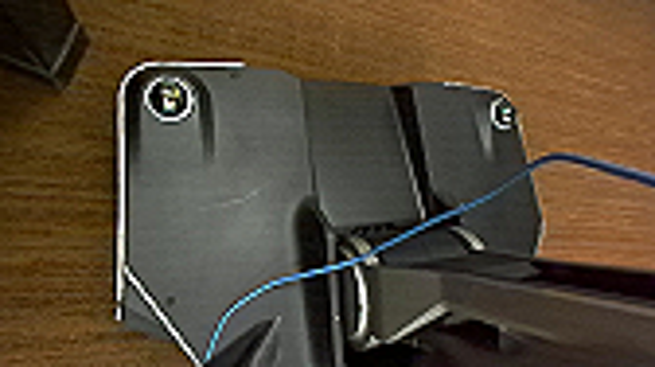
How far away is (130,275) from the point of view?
376 mm

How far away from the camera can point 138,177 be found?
40.0 cm

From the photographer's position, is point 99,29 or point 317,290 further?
point 99,29

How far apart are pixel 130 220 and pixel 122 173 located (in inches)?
2.11

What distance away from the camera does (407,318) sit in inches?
13.29

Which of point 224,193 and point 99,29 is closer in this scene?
point 224,193

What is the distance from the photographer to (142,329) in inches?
15.23

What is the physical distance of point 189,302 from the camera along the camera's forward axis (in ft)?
1.276

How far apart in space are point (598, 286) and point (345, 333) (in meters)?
0.241

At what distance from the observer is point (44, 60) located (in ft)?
1.700

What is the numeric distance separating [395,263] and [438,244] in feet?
0.248

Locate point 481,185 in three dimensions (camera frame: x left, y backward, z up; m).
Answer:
(-0.257, -0.591, -0.003)

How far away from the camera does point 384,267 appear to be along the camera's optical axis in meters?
0.357

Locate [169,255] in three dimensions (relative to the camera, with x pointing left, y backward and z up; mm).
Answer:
(176, -394, -81)

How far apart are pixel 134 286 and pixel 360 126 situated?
38.2cm

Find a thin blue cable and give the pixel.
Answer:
(407, 236)

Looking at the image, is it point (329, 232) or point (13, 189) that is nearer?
point (329, 232)

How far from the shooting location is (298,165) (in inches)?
18.44
